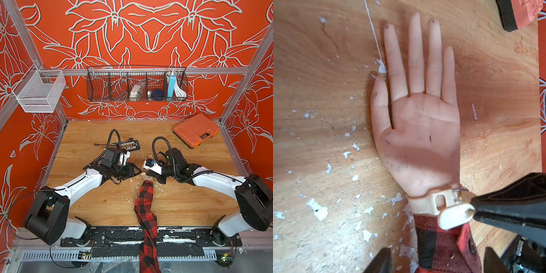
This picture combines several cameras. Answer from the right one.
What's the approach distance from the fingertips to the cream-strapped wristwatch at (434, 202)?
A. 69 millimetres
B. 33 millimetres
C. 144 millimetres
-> A. 69 millimetres
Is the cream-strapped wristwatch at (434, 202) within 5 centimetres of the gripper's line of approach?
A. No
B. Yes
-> B. Yes
